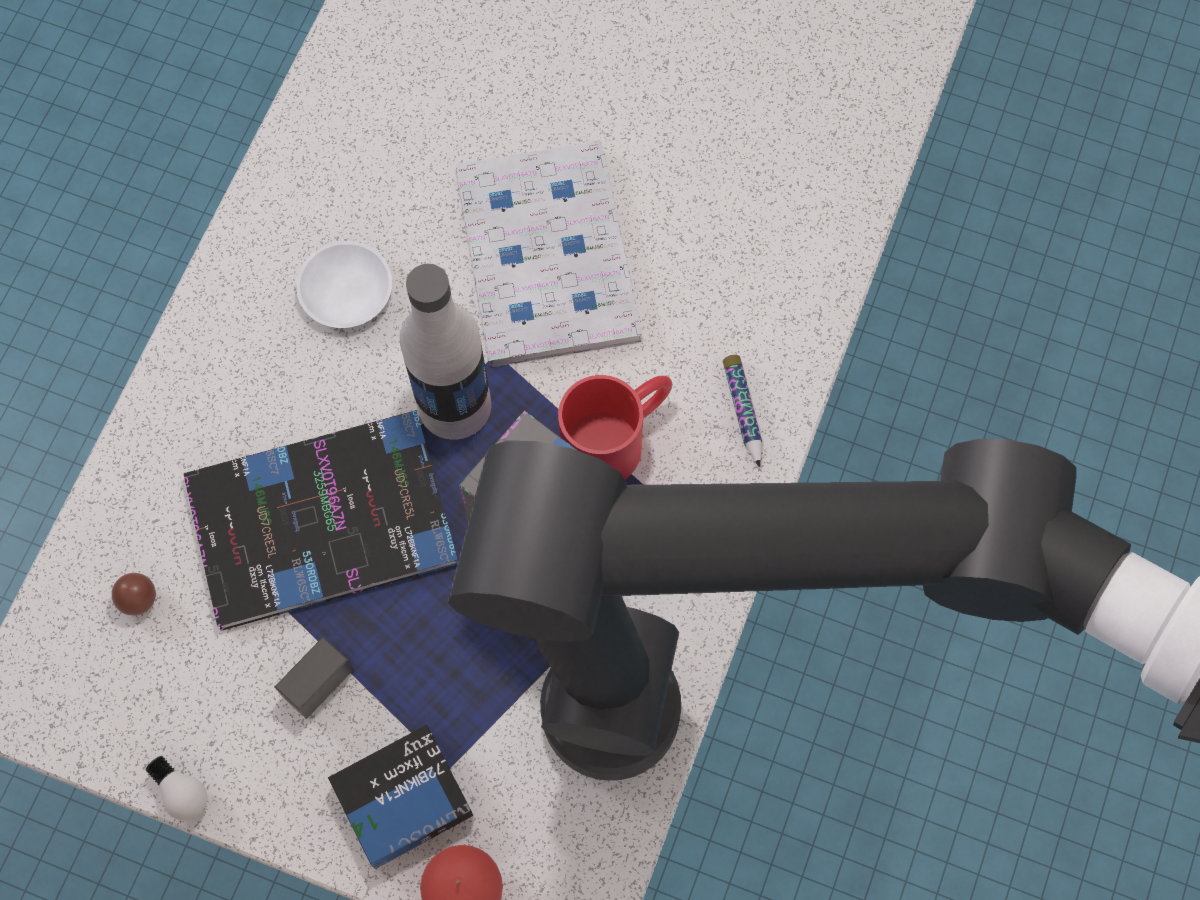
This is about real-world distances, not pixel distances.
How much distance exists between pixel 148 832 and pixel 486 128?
0.998m

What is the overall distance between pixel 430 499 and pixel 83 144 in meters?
1.218

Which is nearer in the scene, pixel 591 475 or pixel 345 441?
pixel 591 475

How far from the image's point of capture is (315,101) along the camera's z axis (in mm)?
1546

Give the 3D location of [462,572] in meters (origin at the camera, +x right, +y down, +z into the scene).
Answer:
(-0.074, 0.066, 0.946)

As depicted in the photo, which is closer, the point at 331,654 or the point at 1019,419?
the point at 331,654

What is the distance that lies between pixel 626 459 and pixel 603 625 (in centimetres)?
34.5

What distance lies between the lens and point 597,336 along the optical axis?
4.758ft

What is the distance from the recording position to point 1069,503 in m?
1.058

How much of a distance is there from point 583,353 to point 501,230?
0.418 feet

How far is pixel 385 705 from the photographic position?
4.464 ft

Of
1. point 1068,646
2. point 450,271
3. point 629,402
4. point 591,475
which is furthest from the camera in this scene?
point 1068,646

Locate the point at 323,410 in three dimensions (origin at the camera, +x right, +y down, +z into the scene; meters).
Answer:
(-0.227, -0.032, 1.446)

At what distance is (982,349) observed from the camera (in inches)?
89.49

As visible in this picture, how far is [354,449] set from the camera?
1.419m

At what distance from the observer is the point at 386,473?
4.631 ft

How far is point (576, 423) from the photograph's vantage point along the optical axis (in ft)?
4.710
